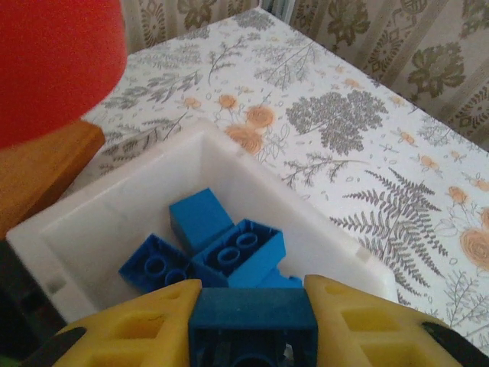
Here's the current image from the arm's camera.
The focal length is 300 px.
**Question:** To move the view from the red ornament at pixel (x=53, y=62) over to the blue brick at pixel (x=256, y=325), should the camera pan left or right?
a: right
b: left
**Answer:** a

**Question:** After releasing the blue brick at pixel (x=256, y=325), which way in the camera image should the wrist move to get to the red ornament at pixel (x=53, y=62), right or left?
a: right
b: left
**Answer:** b

